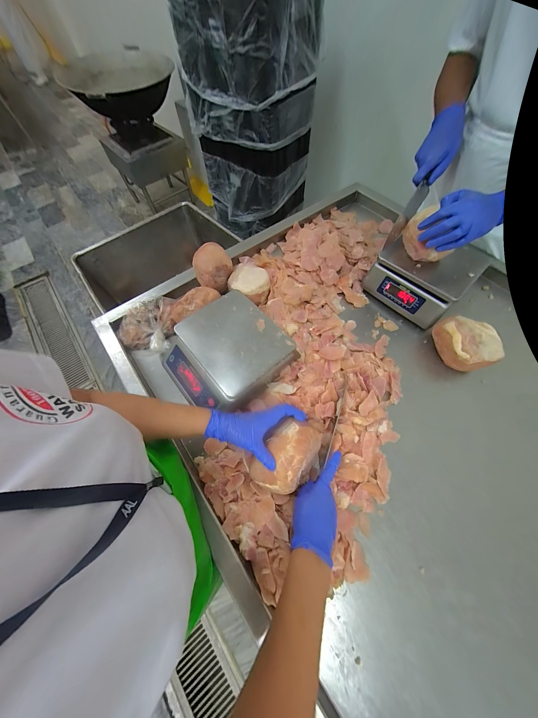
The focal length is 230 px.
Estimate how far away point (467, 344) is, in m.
0.534
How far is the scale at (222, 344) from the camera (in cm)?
52.3
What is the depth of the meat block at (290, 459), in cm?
41.7
